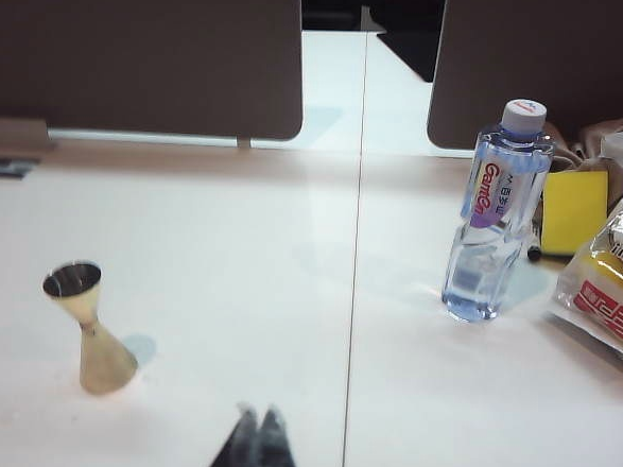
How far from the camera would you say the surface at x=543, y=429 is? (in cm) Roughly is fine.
43

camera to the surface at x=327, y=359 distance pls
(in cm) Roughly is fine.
48

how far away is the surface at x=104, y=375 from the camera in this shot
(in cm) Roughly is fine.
44

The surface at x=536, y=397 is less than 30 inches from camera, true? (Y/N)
Y

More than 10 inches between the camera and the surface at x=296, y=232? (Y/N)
Y

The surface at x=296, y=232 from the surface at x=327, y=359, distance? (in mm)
208

